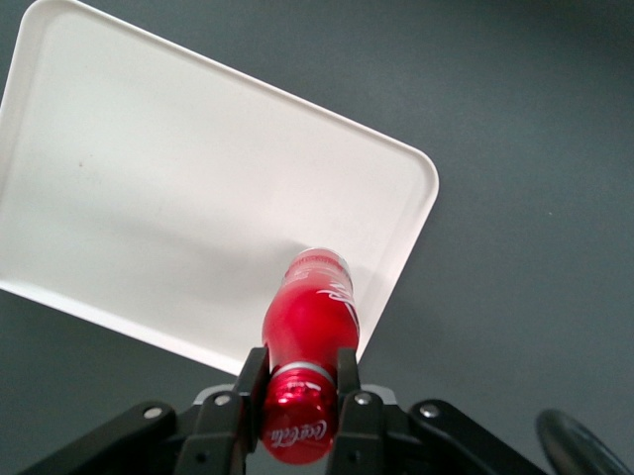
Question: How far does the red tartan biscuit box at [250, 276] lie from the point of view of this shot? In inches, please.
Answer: Not in this picture.

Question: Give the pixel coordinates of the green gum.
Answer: Not in view.

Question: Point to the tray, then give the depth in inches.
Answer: [149, 198], 13.5 inches

